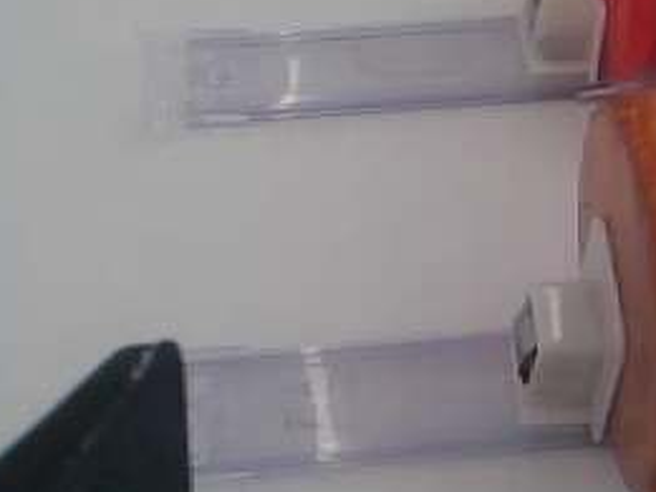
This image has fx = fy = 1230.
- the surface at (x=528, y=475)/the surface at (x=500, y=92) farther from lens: surface at (x=500, y=92)
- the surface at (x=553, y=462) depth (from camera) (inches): 13
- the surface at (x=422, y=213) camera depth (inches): 15
